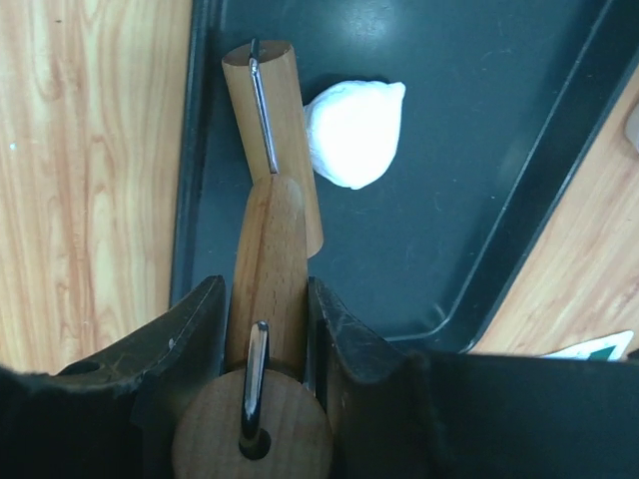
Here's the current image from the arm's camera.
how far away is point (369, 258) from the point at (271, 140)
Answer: 14.5 cm.
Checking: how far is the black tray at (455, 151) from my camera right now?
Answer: 26.7 cm.
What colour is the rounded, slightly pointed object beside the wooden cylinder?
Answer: White
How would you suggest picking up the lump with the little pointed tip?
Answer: Gently, around its sides, without squeezing hard
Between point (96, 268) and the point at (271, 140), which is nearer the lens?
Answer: The point at (271, 140).
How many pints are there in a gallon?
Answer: 8 pints
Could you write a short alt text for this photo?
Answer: A gripper with wooden fingers reaches over a dark tray holding a rounded white object.
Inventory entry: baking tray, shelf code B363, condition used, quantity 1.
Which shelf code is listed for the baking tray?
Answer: B363
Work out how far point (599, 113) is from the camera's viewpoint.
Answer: 26.2 cm.
